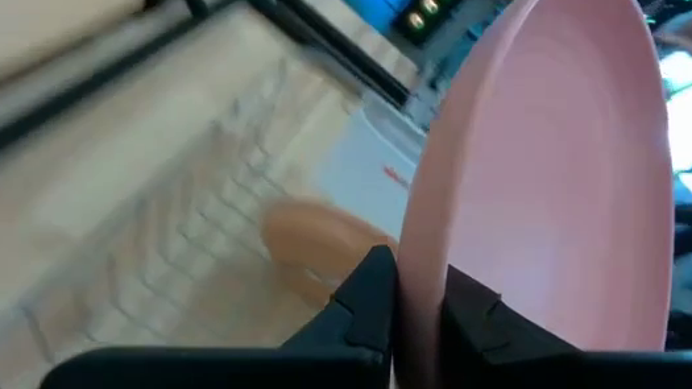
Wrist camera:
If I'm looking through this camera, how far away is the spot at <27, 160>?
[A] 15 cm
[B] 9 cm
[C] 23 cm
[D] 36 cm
D

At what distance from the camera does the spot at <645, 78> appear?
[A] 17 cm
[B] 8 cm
A

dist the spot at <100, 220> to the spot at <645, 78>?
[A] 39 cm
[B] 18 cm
A

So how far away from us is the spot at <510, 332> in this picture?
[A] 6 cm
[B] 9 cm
A

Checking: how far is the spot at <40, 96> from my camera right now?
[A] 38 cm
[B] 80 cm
A

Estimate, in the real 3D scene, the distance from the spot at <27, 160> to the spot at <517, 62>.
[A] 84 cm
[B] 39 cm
B

